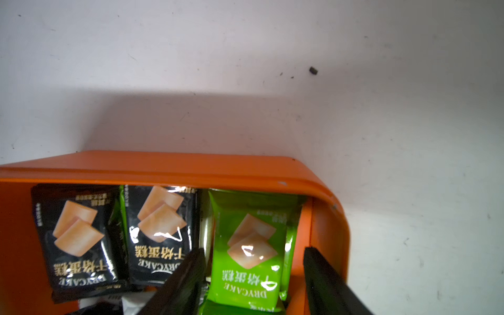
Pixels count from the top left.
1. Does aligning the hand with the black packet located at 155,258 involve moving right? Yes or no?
no
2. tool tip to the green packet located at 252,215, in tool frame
0.0 cm left, then 1.4 cm up, then 1.4 cm forward
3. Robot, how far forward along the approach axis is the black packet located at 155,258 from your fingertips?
0.7 cm
